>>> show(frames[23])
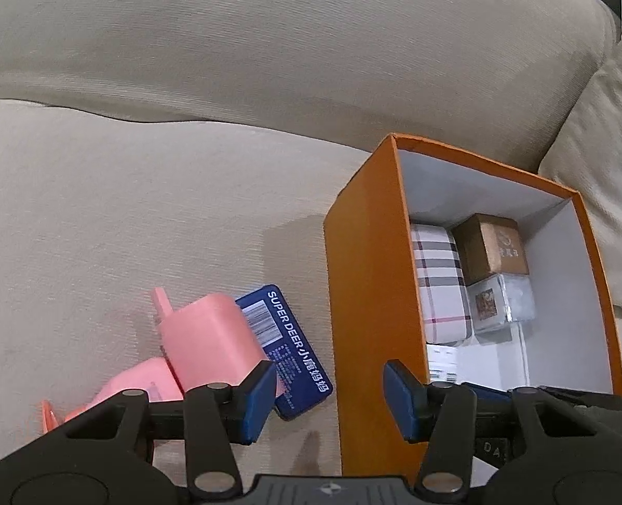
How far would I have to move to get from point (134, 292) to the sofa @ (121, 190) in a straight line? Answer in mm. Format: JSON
{"answer_mm": 86}
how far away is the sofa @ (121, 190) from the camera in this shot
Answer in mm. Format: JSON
{"answer_mm": 277}
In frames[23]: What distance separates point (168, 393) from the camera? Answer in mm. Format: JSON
{"answer_mm": 183}
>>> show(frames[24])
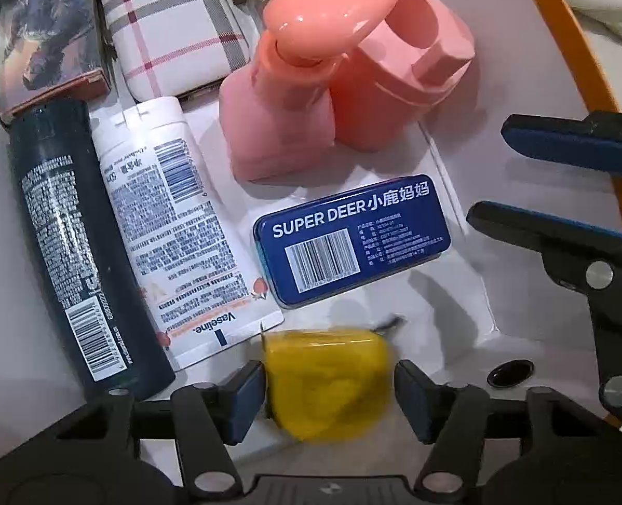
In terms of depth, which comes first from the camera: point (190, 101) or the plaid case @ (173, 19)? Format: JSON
{"answer": "plaid case @ (173, 19)"}
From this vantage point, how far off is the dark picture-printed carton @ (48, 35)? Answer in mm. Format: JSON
{"answer_mm": 140}
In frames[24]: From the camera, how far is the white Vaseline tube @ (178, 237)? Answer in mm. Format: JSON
{"answer_mm": 164}
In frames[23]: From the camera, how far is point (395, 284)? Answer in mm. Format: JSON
{"answer_mm": 203}
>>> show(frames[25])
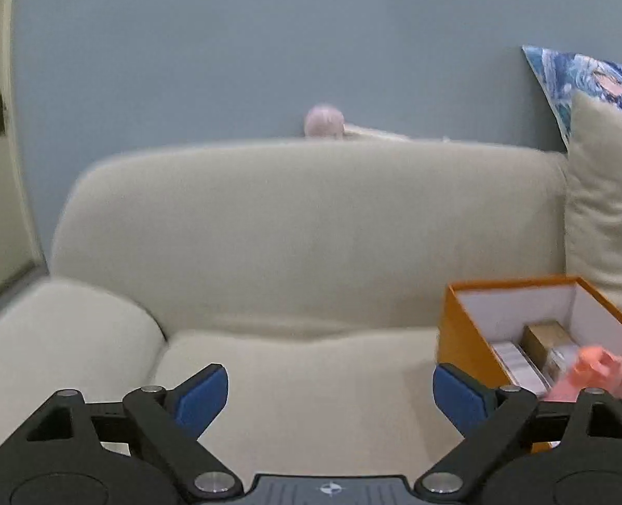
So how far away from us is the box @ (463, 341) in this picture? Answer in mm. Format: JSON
{"answer_mm": 363}
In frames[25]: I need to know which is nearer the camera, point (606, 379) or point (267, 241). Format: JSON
{"answer": "point (606, 379)"}
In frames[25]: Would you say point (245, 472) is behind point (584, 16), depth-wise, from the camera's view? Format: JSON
{"answer": false}
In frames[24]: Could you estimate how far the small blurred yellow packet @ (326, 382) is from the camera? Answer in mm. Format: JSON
{"answer_mm": 137}
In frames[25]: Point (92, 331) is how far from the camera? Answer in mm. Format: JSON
{"answer_mm": 489}
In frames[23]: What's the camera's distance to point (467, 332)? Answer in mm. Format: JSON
{"answer_mm": 290}
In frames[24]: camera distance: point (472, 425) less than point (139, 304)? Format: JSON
{"answer": true}
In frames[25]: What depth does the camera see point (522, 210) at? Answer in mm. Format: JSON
{"answer_mm": 529}
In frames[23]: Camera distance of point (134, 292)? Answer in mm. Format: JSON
{"answer_mm": 249}
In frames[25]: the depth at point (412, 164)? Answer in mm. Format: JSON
{"answer_mm": 548}
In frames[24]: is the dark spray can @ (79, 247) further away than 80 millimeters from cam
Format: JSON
{"answer": true}
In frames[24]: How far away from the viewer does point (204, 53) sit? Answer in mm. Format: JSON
{"answer_mm": 158}
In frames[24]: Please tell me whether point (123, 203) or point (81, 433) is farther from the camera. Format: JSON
{"answer": "point (123, 203)"}
